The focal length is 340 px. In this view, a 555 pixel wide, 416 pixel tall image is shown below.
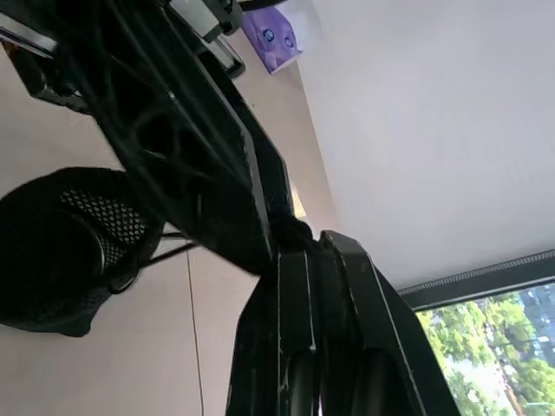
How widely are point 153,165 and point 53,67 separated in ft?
0.131

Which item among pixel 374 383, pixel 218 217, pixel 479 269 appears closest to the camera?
pixel 374 383

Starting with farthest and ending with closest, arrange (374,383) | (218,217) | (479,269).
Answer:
(479,269), (218,217), (374,383)

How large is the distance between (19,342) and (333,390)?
242mm

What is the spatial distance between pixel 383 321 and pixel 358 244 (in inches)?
0.87

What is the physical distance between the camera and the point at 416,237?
2.560 ft

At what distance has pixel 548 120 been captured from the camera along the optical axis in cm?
64.7

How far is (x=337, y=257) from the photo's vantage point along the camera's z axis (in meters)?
0.075

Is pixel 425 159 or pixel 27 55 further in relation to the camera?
pixel 425 159

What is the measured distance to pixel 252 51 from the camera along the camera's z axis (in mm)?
657

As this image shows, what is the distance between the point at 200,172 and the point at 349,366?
1.93 inches

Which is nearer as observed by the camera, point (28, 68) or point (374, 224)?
point (28, 68)

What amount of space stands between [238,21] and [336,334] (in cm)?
10.1

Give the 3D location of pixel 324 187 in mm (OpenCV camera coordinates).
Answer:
(106, -41, 705)

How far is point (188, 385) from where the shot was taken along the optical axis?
303mm

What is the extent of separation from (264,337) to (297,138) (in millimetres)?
638

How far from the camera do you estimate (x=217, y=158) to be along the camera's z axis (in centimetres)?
7.2

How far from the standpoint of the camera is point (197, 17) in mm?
97

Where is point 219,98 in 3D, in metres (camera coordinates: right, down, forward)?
(-0.012, -0.024, 0.074)

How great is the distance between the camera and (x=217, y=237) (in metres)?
0.082

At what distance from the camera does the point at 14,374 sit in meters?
0.210

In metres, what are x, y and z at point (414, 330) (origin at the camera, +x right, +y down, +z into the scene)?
(0.026, 0.023, 0.063)
